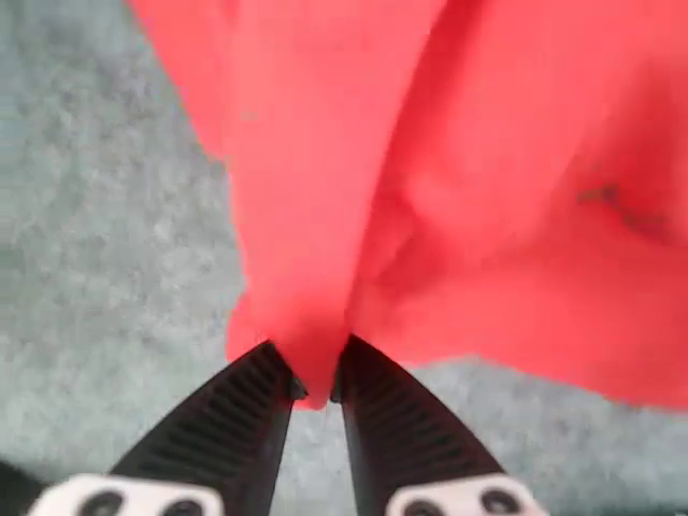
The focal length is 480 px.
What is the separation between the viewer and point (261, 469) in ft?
0.29

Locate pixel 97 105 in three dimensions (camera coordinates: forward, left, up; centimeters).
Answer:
(14.4, 7.6, 4.5)

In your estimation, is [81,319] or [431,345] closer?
[431,345]

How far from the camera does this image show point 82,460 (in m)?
0.24

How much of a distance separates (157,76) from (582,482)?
24.2 centimetres

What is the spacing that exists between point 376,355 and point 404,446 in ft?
0.11

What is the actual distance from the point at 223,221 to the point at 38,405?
141 millimetres

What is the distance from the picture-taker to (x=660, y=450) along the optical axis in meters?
0.21

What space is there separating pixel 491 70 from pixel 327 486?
8.08 inches

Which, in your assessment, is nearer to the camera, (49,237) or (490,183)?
(490,183)

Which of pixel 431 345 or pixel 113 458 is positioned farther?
pixel 113 458

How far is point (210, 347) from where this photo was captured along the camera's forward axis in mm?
195

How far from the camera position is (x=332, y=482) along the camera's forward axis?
239 millimetres

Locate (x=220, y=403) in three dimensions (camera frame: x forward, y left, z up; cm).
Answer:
(9.9, 2.7, -2.9)

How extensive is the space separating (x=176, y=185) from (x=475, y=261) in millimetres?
99

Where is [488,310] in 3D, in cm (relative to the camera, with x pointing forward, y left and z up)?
(15.9, -4.4, -1.7)

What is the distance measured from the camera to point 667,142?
0.13m

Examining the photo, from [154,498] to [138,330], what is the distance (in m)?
0.13

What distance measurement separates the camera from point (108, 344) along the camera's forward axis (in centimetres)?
19.7

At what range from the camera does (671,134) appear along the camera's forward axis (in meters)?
0.13

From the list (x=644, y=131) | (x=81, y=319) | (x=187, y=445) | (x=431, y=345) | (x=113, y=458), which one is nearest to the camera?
(x=187, y=445)

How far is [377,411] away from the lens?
0.330ft

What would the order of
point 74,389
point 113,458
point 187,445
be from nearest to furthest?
1. point 187,445
2. point 74,389
3. point 113,458
